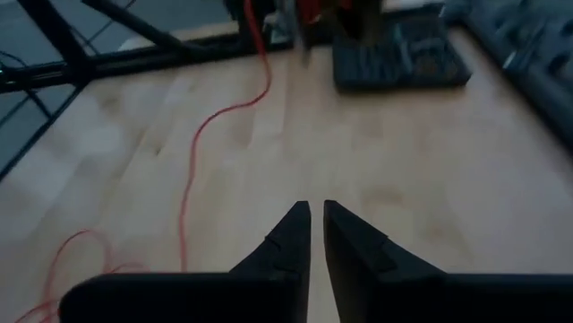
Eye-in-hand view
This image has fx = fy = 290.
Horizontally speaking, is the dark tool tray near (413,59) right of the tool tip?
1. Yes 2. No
1. Yes
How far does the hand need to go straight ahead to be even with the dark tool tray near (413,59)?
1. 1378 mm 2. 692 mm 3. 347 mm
3. 347 mm
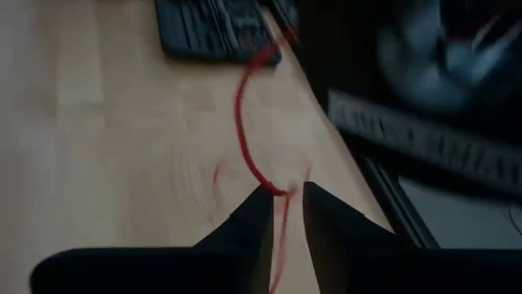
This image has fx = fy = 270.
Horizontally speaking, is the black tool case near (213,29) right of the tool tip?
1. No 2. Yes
1. No
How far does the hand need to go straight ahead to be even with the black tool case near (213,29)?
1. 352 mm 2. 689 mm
1. 352 mm
